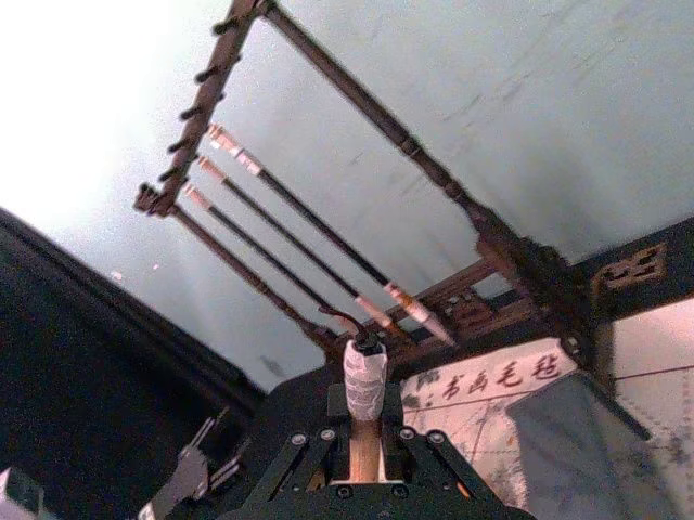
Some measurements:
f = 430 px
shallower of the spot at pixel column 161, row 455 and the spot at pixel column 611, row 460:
The spot at pixel column 611, row 460
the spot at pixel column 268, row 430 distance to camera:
0.802 meters
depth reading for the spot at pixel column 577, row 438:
0.197 meters
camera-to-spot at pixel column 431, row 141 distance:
0.387 meters
